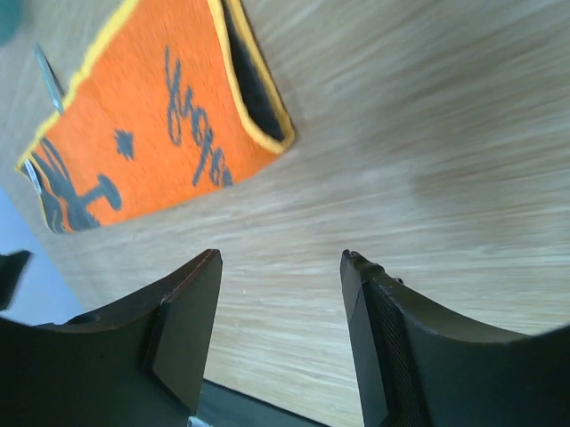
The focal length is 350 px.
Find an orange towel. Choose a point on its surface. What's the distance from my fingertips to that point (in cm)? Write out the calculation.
Where the fingertips would meet: pixel (279, 255), depth ≈ 14.9 cm
Orange towel: pixel (175, 116), depth ≈ 23.4 cm
Ahead = object depth - fingertip depth = 23.4 - 14.9 = 8.5 cm
Right of the fingertips ≈ -7.2 cm
Down from the fingertips ≈ -8.3 cm
Straight-line distance = √(ahead² + right² + down²) = √(8.5² + (-7.2)² + (-8.3)²) = 13.9 cm
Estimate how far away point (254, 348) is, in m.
0.333
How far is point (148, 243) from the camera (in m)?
0.371
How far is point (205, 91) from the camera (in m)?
0.202
